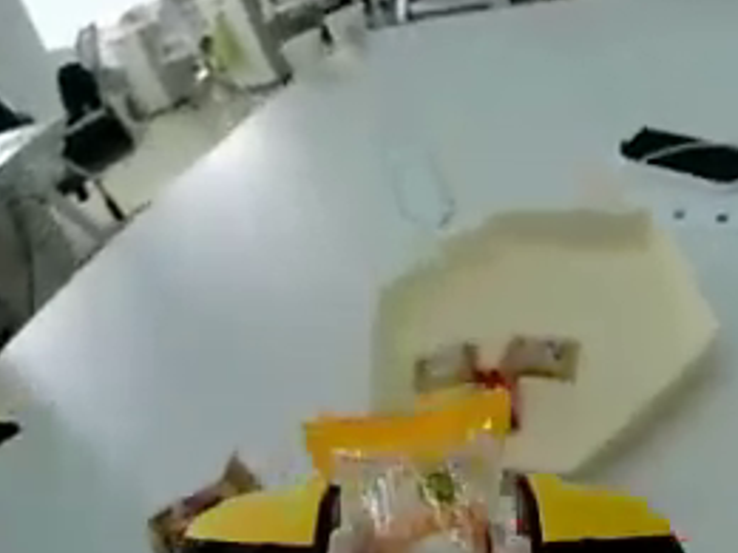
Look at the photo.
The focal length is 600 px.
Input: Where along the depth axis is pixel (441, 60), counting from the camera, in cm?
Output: ~84.1 cm
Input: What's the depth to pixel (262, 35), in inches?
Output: ~148.3 in
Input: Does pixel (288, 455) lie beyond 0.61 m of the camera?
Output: nope
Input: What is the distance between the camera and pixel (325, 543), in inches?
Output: ~3.4 in
